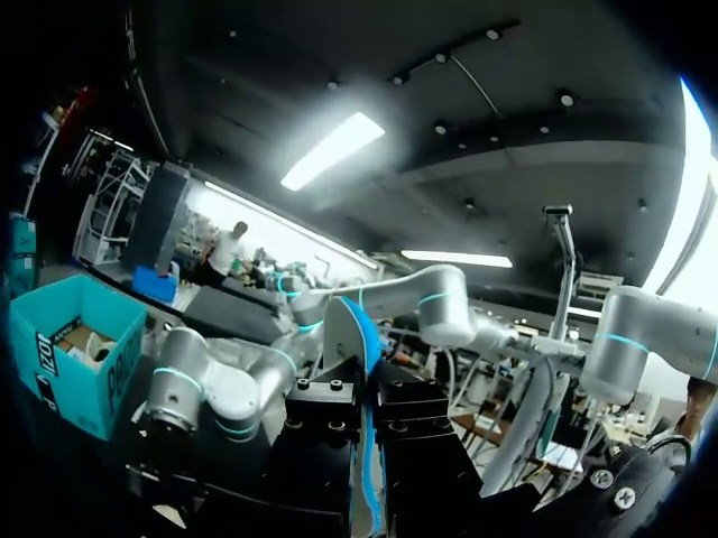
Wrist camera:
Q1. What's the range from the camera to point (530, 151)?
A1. 1426 millimeters

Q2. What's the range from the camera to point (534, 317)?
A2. 4108 millimeters

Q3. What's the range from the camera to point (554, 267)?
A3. 3228 millimeters

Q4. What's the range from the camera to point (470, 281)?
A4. 4934 millimeters

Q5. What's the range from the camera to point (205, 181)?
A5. 3645 millimeters

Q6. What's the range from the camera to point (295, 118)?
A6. 2267 millimeters

